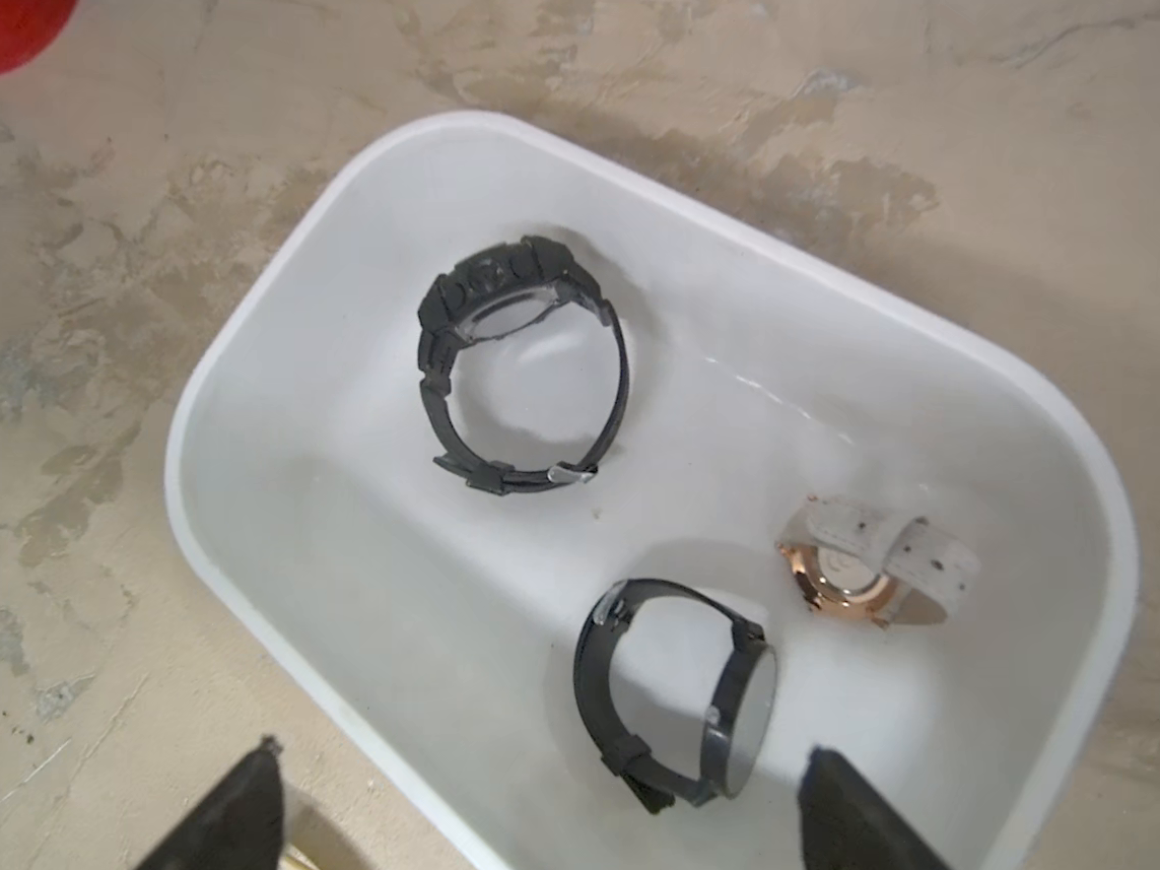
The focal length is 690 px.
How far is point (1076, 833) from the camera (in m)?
0.19
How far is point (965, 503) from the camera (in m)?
0.20
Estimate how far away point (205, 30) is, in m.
0.39
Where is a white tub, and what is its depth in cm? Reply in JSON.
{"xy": [415, 589], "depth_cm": 25.3}
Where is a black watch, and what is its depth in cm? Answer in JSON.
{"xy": [509, 284], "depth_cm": 23.0}
